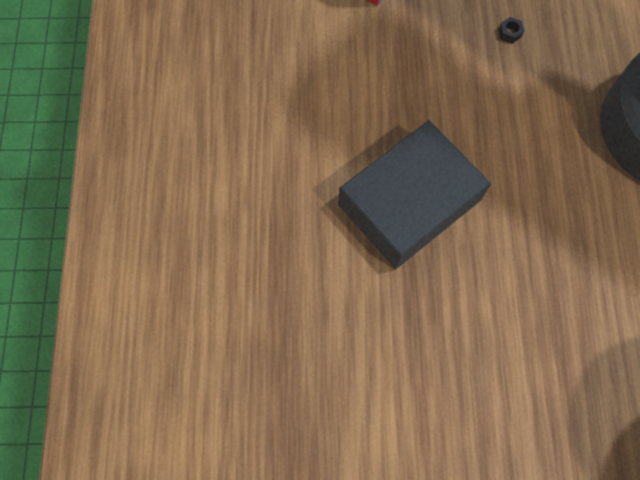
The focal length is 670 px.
Question: Which has the larger distance to the camera, the nut located at 512,25 or the box located at 412,193? Answer in a sentence.
Answer: The nut is further.

Question: From the camera's point of view, which is nearer: the spot at 390,67 or the spot at 378,232? Answer in a sentence.
Answer: The spot at 378,232 is nearer the lens.

Question: Which is the more faraway one, the spot at 605,16 or the spot at 392,254? Tell me briefly.
Answer: The spot at 605,16, by depth.

Question: Quick one: depth of the spot at 387,245? In millimetres, please. Tell me briefly.
Answer: Looks like 345mm.

Question: Estimate how far from the lens the spot at 394,190 is. In millimetres, please. Answer in a sentence.
Answer: The depth is 349mm.

Question: Please give distance of the spot at 492,121 from the nut located at 512,25. In millimetres, please. Tell me briefly.
Answer: ~66mm

